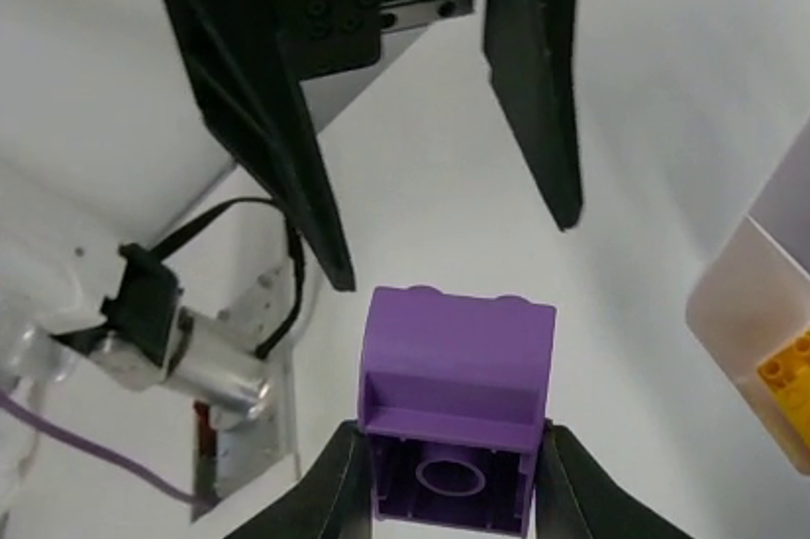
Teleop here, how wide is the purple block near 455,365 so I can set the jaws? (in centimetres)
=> Close to 3.1 cm.
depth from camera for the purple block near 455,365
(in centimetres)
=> Looks like 12.6 cm.
